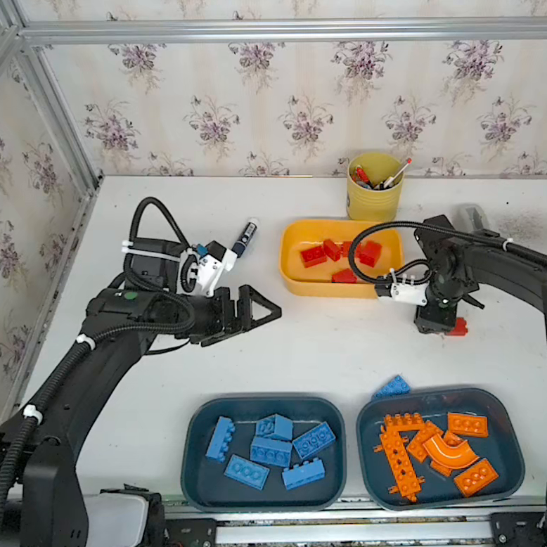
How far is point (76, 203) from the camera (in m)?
1.224
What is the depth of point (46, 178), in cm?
109.3
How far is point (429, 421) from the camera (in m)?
0.854
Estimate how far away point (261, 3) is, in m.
0.968
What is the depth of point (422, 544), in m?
0.759
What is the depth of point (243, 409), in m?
0.847
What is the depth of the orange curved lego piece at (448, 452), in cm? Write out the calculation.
True span ≈ 7.9 cm
Endpoints: (423, 444), (472, 460)
Span in the image = sqrt((472 - 423)^2 + (460 - 444)^2) = 52 px
Focal length ≈ 510 px
Depth = focal length * true span / span in the image = 510 * 7.9 / 52 = 77.5 cm
